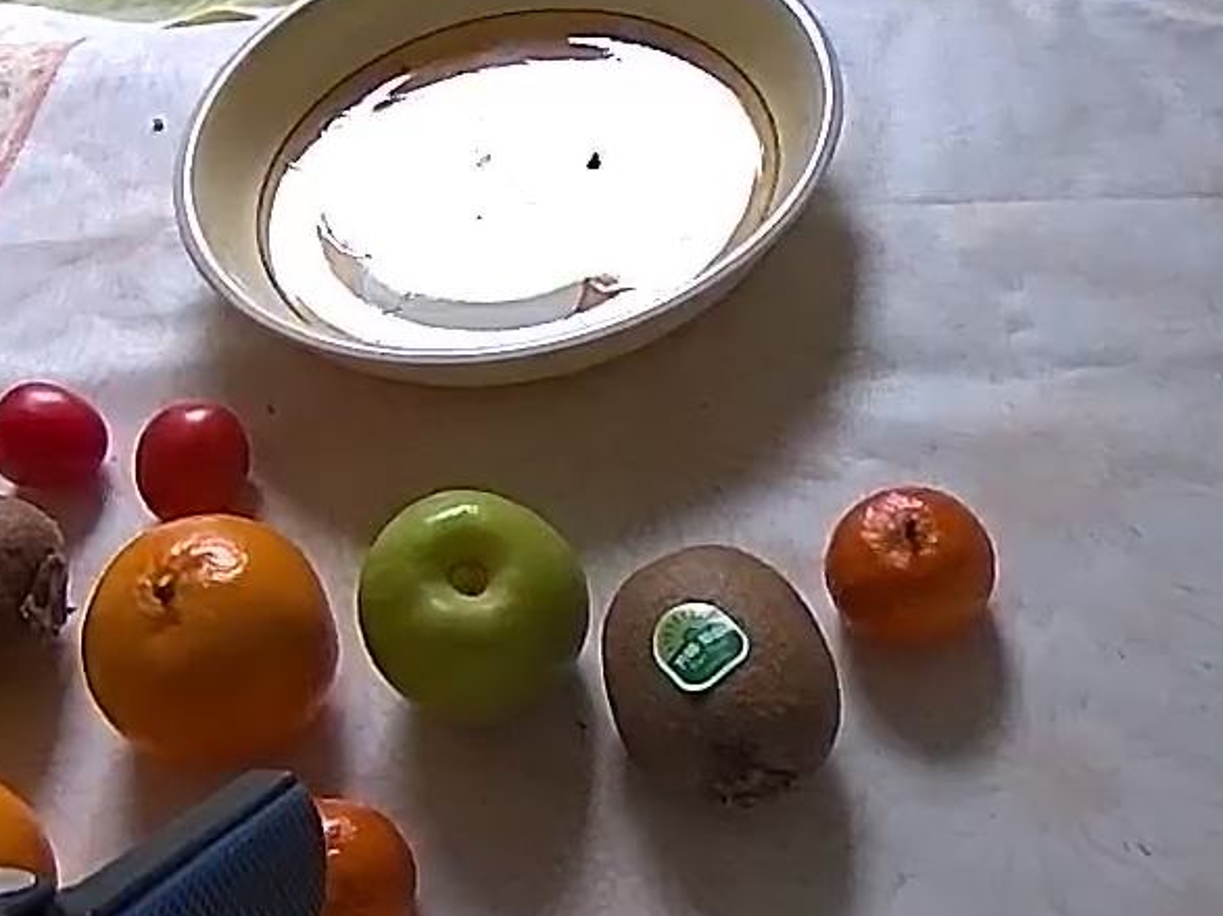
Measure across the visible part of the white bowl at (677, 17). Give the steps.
Actual size ≈ 19.9 cm
Edge pixels: (178, 202), (840, 100)
Size in the image = √((840 − 178)² + (202 − 100)²) = 670 px
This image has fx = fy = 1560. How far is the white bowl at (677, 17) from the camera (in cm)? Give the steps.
Distance from the camera = focal length × actual size ÷ size in the image = 1560 × 19.9 ÷ 670 = 46.3 cm
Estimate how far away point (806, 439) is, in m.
0.411
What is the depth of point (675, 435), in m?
0.413
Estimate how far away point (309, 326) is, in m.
0.391
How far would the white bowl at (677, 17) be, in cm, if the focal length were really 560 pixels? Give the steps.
Distance from the camera = focal length × actual size ÷ size in the image = 560 × 19.9 ÷ 670 = 16.6 cm
